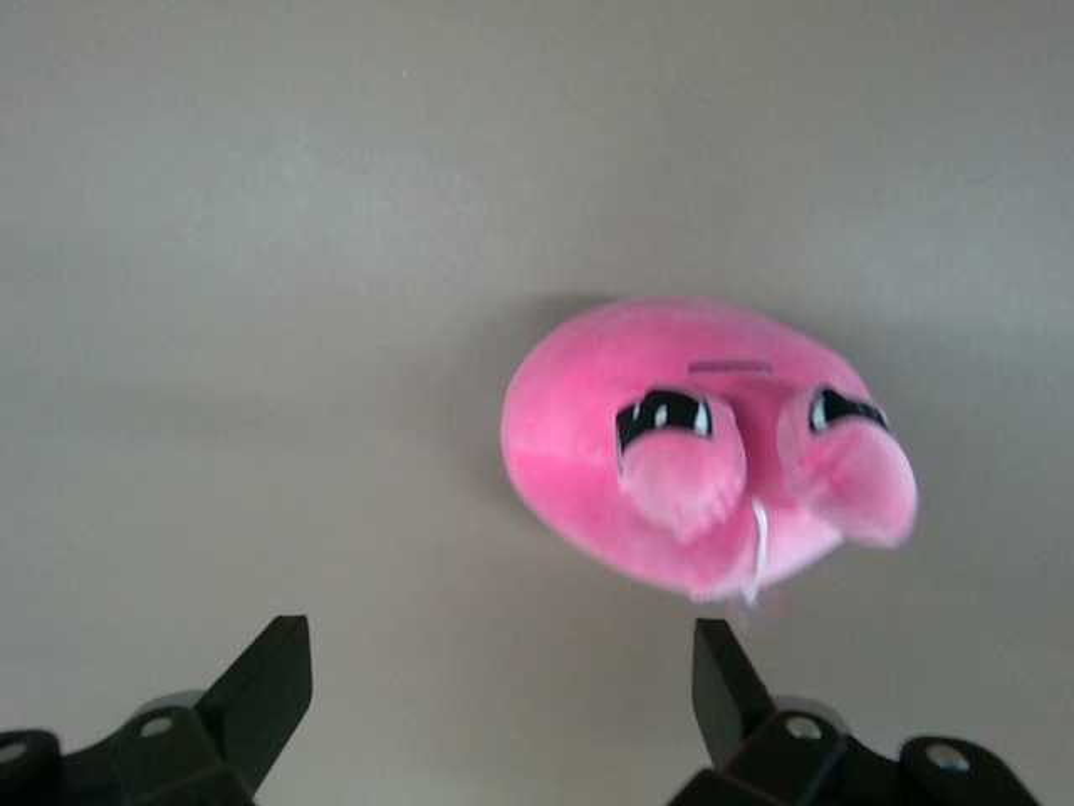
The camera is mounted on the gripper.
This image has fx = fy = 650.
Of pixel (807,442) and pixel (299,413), pixel (807,442) is higher.
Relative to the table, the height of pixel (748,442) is 5.2 inches.
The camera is 15.3 inches above the table.
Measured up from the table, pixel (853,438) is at 6.3 inches.
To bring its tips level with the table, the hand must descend 9.5 inches.
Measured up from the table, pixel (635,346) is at 3.8 inches.
